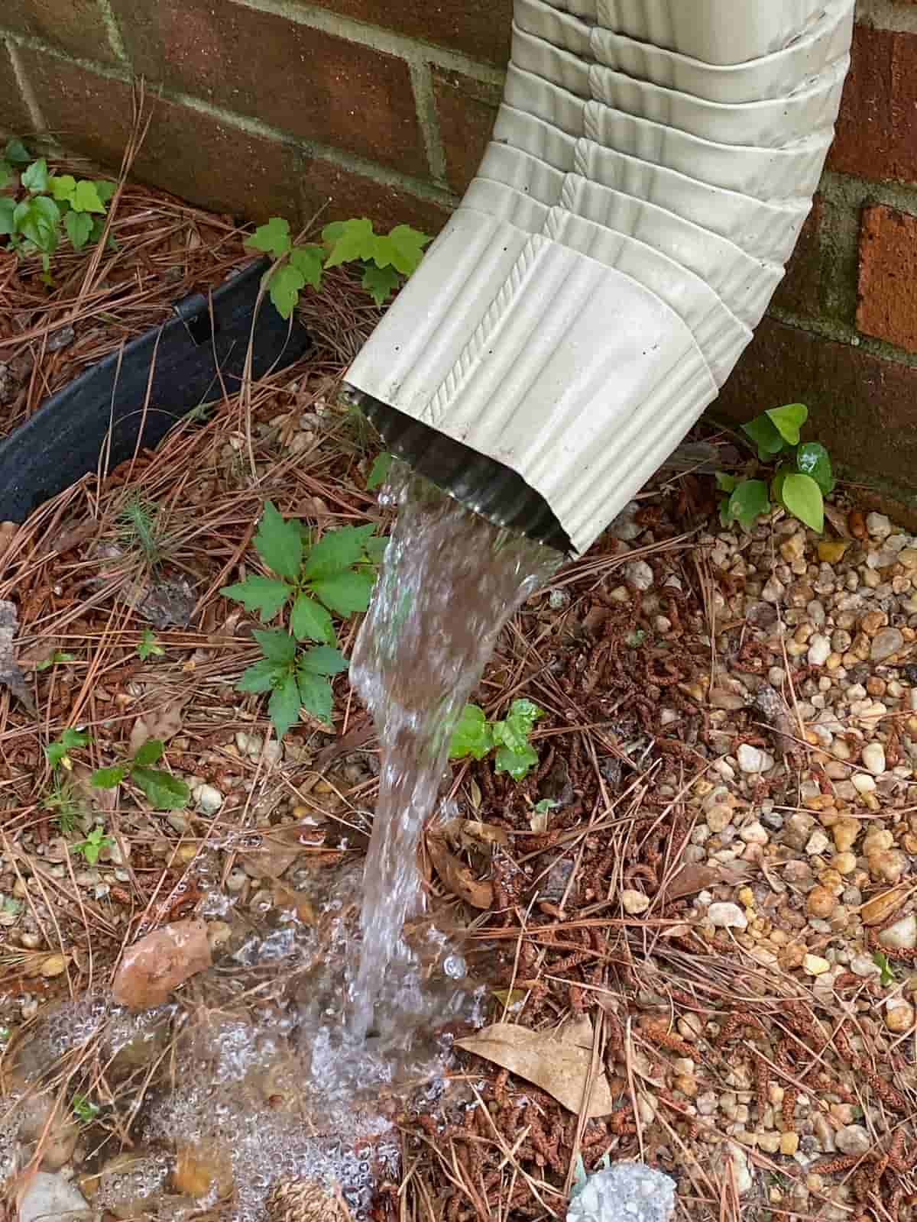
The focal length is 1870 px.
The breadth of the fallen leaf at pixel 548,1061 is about 3.0 centimeters.
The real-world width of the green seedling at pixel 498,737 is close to 3.3 centimeters.
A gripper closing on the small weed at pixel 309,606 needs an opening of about 6.2 centimeters.
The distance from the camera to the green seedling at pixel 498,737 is 80.8 centimeters.
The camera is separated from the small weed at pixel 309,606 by 79.2 centimeters.
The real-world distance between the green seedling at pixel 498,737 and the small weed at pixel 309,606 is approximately 9.9 centimeters.
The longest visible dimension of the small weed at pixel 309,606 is 9.1 centimeters.
